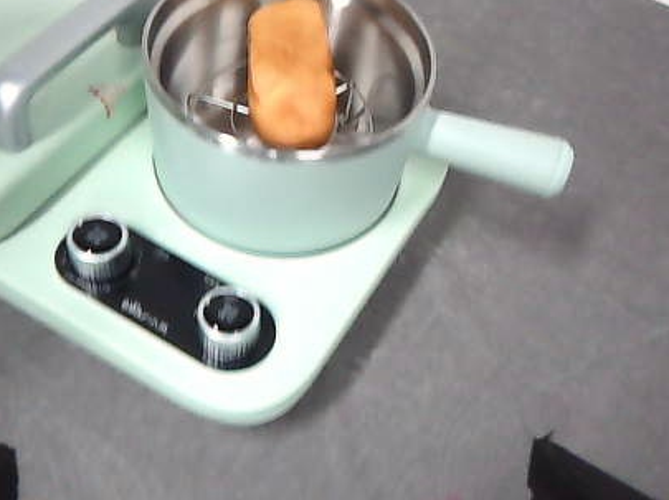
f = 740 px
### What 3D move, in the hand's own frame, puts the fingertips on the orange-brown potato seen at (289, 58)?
right by 9 mm, then up by 42 mm, then forward by 313 mm

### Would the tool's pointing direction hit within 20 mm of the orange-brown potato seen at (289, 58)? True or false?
false

